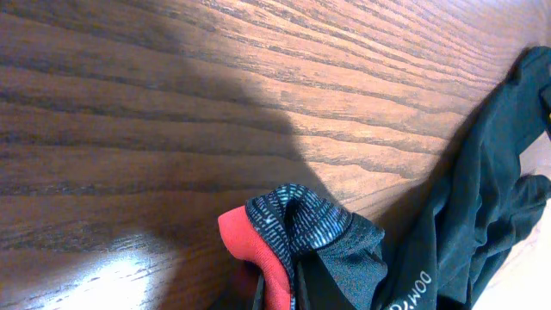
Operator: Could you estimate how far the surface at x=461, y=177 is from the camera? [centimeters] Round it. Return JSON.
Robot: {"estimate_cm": 24}
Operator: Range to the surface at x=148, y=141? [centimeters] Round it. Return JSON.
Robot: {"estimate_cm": 9}
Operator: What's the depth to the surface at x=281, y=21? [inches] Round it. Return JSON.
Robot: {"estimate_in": 5}
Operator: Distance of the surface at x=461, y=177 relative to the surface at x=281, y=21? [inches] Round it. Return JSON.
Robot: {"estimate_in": 8}
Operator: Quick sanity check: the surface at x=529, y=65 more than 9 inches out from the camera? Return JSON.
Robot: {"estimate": true}
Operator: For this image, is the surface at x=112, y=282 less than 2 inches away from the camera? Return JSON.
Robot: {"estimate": false}
